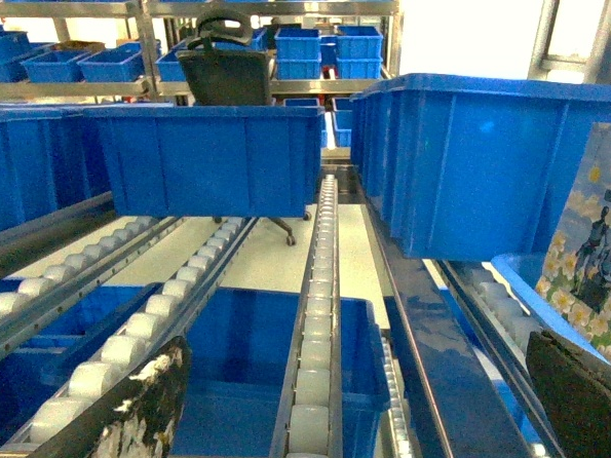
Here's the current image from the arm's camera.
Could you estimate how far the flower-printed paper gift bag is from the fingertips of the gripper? 25.7 centimeters
